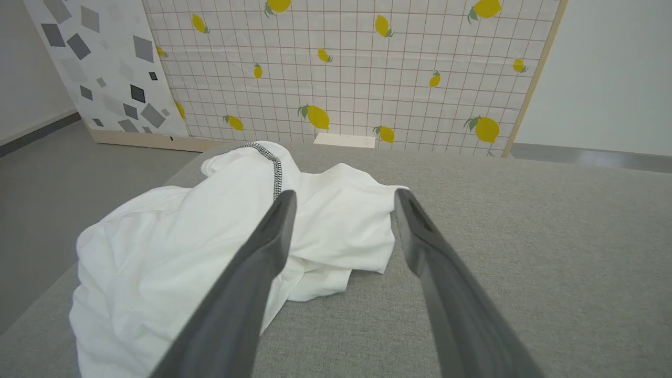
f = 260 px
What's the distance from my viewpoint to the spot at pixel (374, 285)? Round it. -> The camera is 22 cm from the spot at pixel (374, 285).
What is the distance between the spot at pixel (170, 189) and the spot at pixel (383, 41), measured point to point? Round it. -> roughly 73 cm
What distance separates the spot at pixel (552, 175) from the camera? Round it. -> About 37 cm from the camera.
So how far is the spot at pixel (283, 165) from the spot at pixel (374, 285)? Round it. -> Straight line: 15 cm.
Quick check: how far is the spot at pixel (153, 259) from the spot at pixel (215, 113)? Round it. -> I'd say 94 cm.
